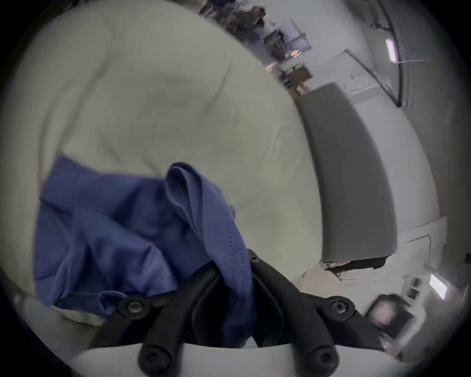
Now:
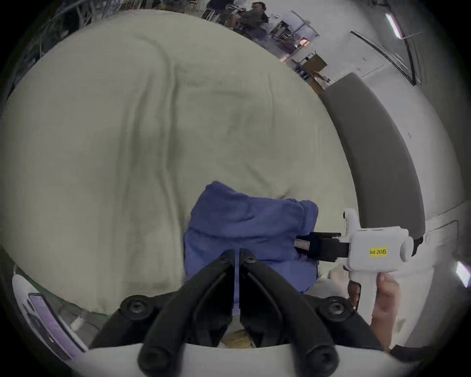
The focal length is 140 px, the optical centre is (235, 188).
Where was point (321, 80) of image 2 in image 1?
[302, 90]
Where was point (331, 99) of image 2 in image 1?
[307, 108]
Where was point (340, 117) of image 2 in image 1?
[312, 125]
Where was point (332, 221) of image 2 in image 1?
[280, 235]
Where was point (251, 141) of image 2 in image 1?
[160, 127]
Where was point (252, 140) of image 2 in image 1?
[161, 126]
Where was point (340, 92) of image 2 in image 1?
[316, 100]
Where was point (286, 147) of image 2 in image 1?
[217, 139]
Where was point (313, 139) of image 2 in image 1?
[268, 138]
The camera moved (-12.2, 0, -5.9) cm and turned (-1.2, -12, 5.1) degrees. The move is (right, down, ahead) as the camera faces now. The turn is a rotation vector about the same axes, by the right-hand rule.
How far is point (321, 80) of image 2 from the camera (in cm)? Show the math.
Match in image 1: (302, 90)
Lens distortion: too large to triangulate
Estimated depth ≈ 289.6 cm
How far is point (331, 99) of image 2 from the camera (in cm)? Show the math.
Match in image 1: (307, 108)
Lens distortion: too large to triangulate
Estimated depth ≈ 94.2 cm
